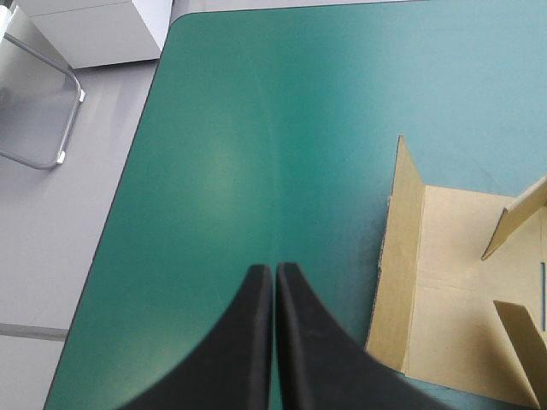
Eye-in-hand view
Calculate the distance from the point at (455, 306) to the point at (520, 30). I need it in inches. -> approx. 13.0 inches
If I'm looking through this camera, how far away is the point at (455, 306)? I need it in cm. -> approx. 36.6 centimeters
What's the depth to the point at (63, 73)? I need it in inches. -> approx. 80.2 inches
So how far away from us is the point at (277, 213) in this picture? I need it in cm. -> approx. 43.9 centimeters
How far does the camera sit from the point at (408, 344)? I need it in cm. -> approx. 35.9 centimeters
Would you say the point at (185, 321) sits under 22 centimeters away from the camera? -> no
